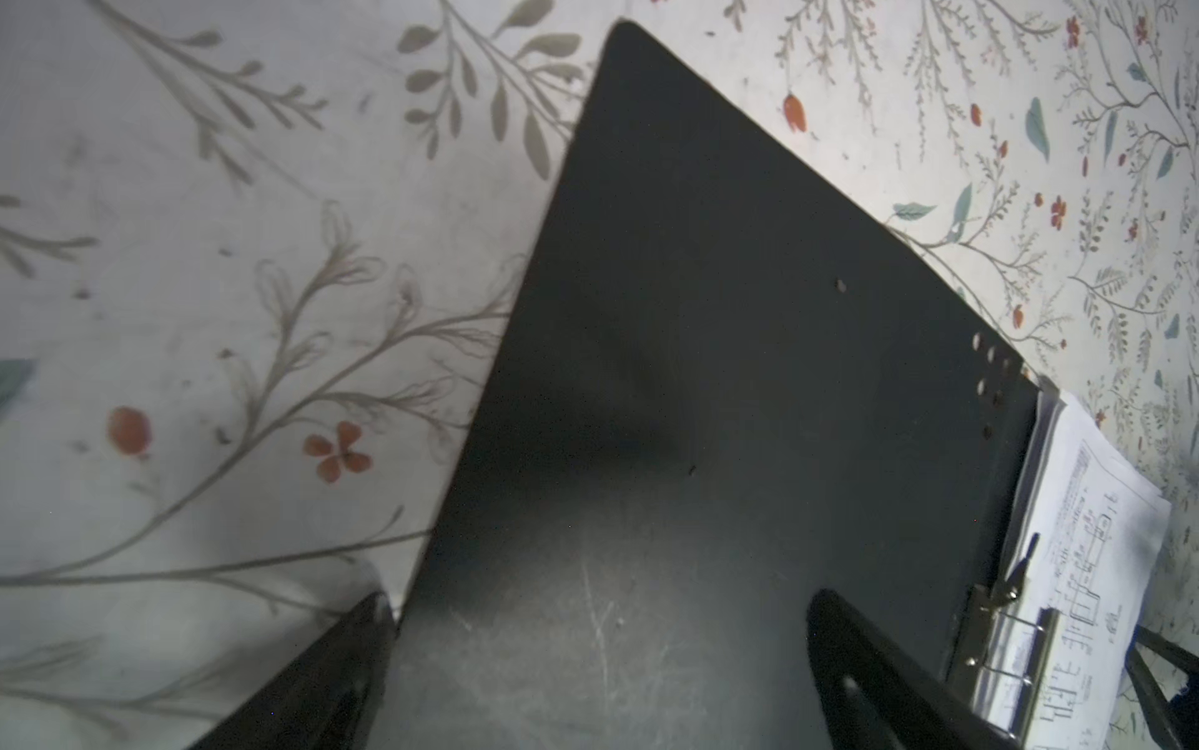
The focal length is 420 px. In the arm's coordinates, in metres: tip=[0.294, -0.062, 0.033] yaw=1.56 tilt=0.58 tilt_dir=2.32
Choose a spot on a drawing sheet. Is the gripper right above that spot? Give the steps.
Drawing sheet: at (1096, 511)
Where the gripper would land: (565, 575)
Offset right in the image ≈ 0.351 m
Offset up in the image ≈ -0.041 m, after correcting for the viewing angle (in raw pixels, the point is above the landing spot)
Image right, in the arm's axes = (cos(yaw), sin(yaw)) = (cos(1.56), sin(1.56)) = (0.011, 1.000)
Image up, in the arm's axes = (-sin(yaw), cos(yaw)) = (-1.000, 0.011)
Move = offset right * image right + offset up * image up = 0.351 * (0.011, 1.000) + (-0.041) * (-1.000, 0.011) = (0.045, 0.351) m
Goal = tip + move = (0.294, -0.062) + (0.045, 0.351) = (0.339, 0.289) m
Distance to move = sqrt(0.045^2 + 0.351^2) = 0.354 m
Lined up (within 0.02 m)? 0.354 >= 0.02, so no
